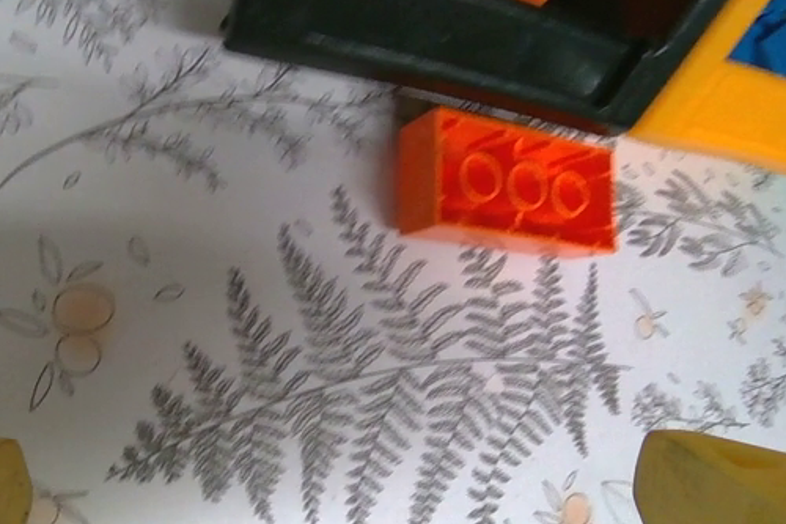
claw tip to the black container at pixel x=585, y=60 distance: 122 millimeters
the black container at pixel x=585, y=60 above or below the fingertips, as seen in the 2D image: above
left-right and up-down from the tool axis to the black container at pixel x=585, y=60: 66 millimeters right / 45 millimeters up
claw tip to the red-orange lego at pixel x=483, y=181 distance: 98 millimeters
